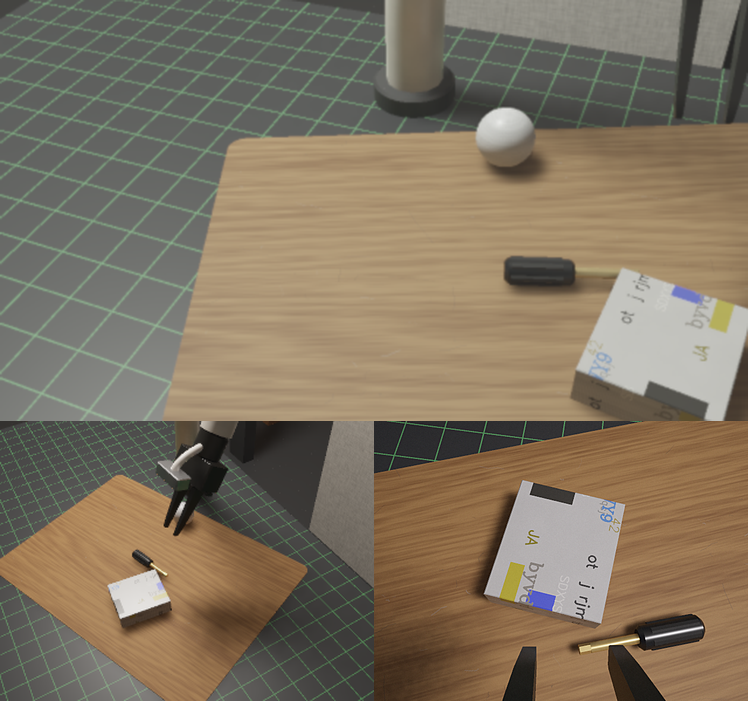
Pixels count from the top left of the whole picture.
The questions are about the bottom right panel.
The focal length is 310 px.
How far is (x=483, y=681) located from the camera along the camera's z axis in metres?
0.264

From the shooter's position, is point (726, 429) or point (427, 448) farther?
point (726, 429)

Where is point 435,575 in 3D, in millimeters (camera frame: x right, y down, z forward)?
(-116, 14, 292)

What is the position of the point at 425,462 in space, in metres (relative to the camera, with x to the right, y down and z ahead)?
(-0.144, -0.105, 0.335)

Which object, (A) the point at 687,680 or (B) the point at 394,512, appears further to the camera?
(B) the point at 394,512

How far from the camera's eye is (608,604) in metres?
0.290

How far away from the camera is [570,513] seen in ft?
0.917

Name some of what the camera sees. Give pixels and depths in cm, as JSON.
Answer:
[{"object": "screwdriver", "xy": [654, 635], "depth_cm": 26.0}, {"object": "box", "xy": [557, 554], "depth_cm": 26.6}]

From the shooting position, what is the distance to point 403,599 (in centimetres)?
28.4

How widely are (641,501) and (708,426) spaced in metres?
0.132

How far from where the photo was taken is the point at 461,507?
316mm

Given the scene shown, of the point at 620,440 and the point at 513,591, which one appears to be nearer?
the point at 513,591

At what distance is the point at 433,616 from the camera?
28.0cm

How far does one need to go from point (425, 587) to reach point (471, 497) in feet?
0.328

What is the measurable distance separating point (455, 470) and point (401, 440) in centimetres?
7.5

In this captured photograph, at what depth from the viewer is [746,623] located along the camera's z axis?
0.290m

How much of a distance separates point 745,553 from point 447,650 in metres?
0.297

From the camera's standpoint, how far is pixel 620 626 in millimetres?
284
